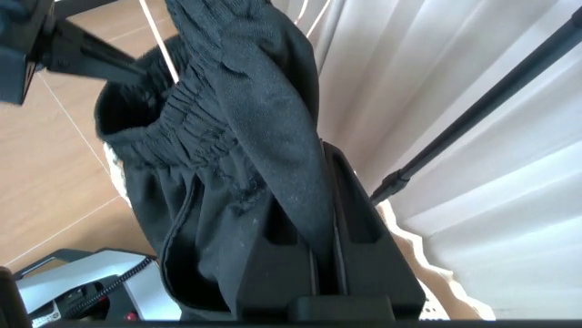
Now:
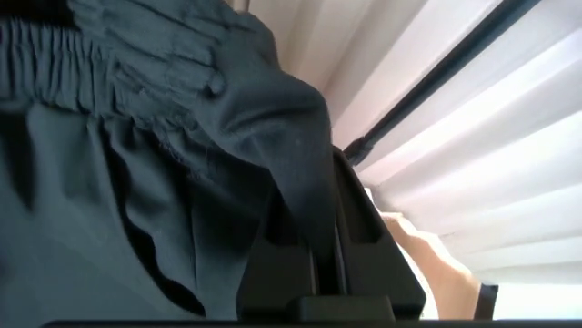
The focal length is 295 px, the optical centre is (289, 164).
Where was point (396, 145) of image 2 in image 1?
[455, 196]
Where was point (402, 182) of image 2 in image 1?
[457, 237]
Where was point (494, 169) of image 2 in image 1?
[563, 242]
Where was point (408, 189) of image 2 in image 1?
[463, 245]
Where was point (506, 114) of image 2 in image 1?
[580, 182]
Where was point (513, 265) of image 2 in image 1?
out of view
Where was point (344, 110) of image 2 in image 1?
[406, 152]
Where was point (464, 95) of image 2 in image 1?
[532, 155]
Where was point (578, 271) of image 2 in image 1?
out of view
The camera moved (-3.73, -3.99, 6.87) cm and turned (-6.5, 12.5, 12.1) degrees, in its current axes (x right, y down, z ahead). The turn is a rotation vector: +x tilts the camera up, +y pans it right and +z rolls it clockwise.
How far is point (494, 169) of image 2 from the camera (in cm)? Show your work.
In image 1: (563, 242)
Lens distortion: too large to triangulate
Depth: about 85.0 cm
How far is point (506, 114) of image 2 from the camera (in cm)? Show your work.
In image 1: (580, 182)
Lens distortion: too large to triangulate
Depth: about 70.5 cm
